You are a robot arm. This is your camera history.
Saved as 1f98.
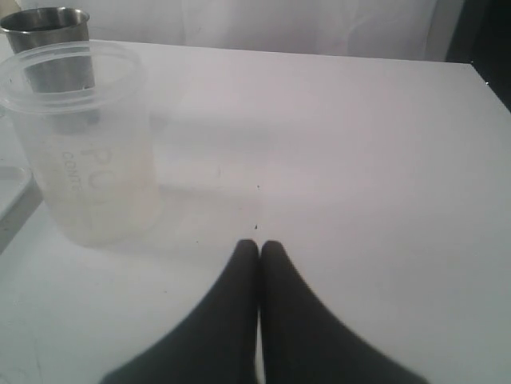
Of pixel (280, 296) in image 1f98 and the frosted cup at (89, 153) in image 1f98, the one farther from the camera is the frosted cup at (89, 153) in image 1f98.
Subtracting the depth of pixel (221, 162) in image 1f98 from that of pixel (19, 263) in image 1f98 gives -11.7cm.
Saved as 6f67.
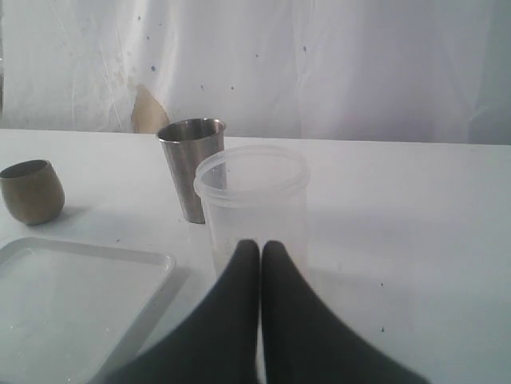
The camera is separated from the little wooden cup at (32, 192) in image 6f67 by 55.2cm.
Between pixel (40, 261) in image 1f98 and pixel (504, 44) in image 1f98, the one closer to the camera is pixel (40, 261) in image 1f98.
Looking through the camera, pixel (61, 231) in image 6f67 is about 55.5cm away.
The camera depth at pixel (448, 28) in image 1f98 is 69.8cm.
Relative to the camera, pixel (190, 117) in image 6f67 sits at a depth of 91.9cm.
